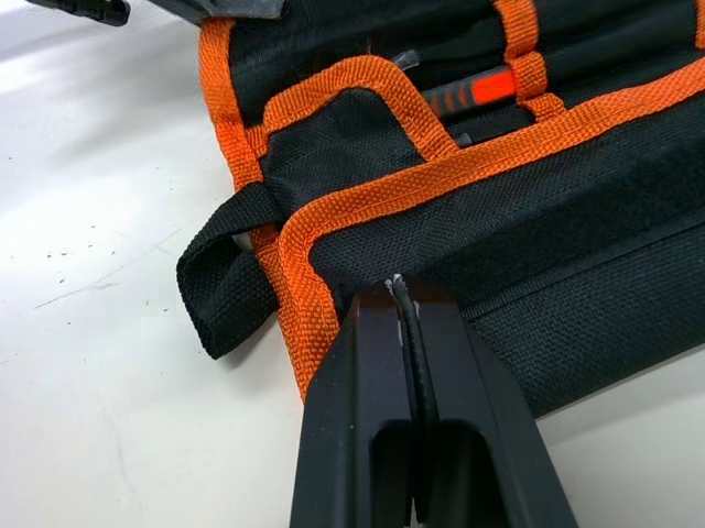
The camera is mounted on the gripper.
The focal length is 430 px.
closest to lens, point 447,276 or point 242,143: point 447,276
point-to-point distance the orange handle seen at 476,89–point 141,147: 11.7 cm
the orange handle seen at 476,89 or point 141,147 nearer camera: the orange handle seen at 476,89
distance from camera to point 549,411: 9.0 cm
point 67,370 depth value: 10.9 cm
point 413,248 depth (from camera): 10.5 cm
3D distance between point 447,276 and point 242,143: 7.1 cm
